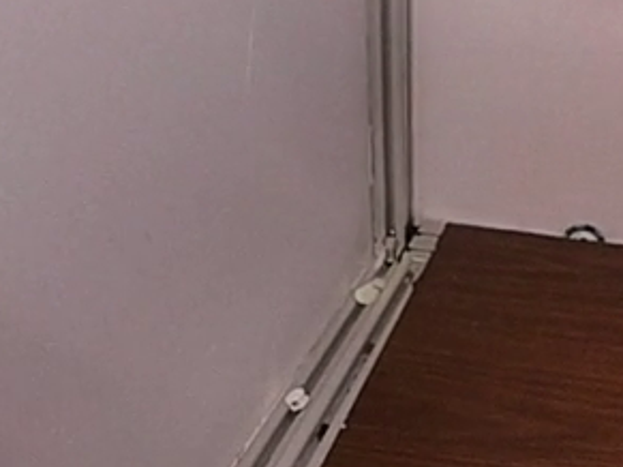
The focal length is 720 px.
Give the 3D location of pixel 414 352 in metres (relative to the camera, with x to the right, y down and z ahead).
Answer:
(0.067, 0.079, 0.470)

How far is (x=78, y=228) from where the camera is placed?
0.30 meters

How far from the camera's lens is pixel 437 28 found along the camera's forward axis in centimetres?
58.0

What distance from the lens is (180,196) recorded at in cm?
36.9

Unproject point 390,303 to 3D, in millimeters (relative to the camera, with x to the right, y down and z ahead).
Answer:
(61, 54, 555)

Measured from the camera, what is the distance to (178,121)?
35.8 cm

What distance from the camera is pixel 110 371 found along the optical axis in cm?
33.0

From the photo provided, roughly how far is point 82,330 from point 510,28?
1.361ft

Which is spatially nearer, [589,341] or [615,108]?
[589,341]

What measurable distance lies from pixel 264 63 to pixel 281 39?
0.03m

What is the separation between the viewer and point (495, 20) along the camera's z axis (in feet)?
1.82

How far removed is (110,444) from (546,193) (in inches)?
16.86

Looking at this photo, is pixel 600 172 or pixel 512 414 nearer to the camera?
pixel 512 414

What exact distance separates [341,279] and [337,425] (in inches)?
7.57

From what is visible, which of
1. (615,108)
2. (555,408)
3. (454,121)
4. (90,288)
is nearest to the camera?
(90,288)

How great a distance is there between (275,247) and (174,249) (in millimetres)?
117

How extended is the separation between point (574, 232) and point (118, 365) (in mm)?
424

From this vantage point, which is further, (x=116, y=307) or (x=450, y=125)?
(x=450, y=125)

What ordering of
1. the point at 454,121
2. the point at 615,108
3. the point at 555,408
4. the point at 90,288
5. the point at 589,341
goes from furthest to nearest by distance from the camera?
the point at 454,121, the point at 615,108, the point at 589,341, the point at 555,408, the point at 90,288

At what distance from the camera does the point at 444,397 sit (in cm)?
42.8

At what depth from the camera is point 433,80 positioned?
1.977 feet

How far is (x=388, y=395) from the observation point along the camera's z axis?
436mm

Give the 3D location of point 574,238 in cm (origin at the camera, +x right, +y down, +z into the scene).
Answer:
(22.5, 0.5, 58.8)
